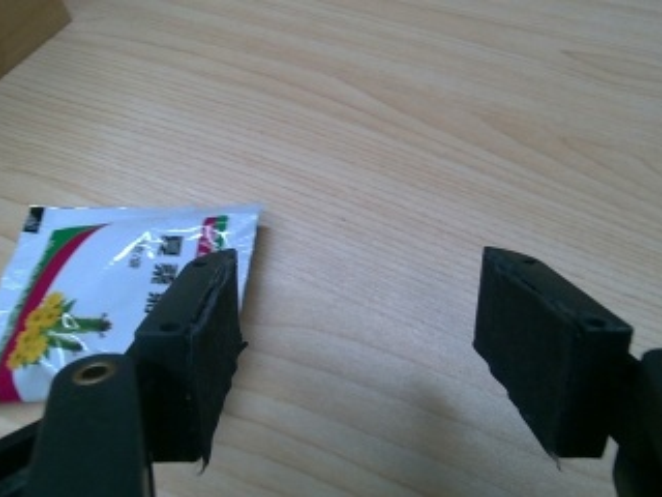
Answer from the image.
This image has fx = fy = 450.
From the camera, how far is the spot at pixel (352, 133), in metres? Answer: 0.175 metres.
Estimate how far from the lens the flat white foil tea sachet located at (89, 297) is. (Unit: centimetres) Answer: 12.6 centimetres.
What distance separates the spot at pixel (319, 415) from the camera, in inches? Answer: 4.7 inches.
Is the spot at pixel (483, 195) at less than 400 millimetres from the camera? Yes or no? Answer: Yes.
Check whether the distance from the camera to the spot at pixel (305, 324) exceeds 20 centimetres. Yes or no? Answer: No.
